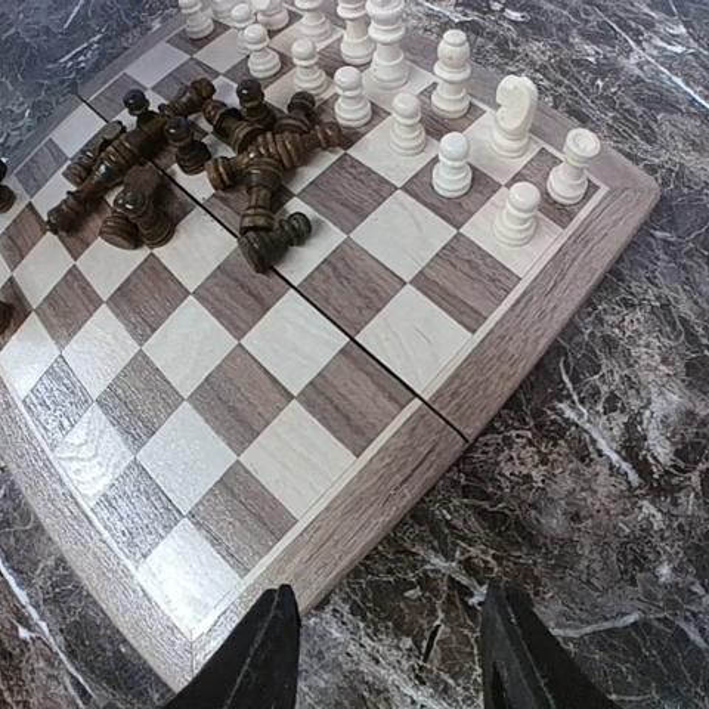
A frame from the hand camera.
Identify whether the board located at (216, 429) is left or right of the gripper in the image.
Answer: Left.
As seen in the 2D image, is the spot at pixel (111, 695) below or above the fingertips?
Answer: The spot at pixel (111, 695) appears below the fingertips in the 2D image.
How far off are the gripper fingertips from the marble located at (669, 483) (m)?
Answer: approx 0.146 m
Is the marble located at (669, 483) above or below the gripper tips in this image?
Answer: In the image, the marble located at (669, 483) is above the gripper tips.
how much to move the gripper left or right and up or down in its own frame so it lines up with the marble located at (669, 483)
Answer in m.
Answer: Shift 0.115 m to the right and 0.039 m down.
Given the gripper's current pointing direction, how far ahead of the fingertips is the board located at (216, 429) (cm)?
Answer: 8.3 cm in the pointing direction.
